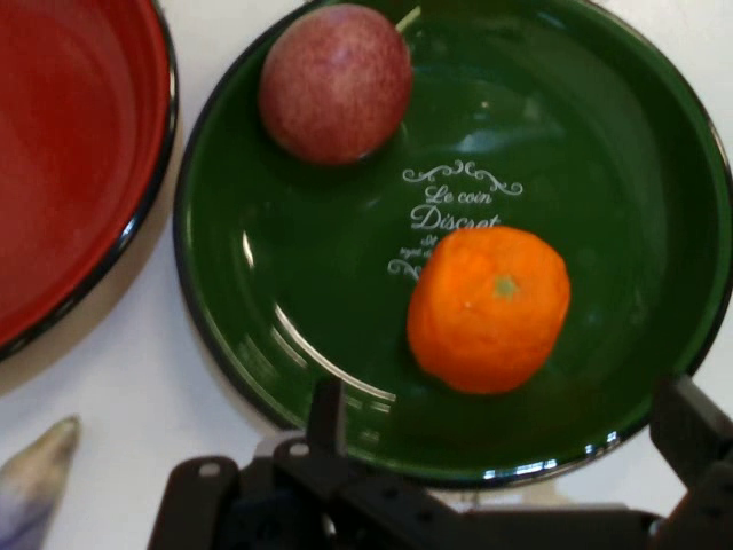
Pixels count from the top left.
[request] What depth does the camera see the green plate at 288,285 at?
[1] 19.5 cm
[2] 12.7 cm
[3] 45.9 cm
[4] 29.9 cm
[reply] 4
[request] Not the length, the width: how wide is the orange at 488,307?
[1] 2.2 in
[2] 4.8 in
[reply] 1
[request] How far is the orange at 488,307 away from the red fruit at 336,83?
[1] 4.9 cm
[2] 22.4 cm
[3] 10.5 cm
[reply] 3
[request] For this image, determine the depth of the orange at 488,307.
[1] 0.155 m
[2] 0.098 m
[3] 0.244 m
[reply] 3
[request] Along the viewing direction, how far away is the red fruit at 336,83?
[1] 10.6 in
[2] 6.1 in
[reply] 1
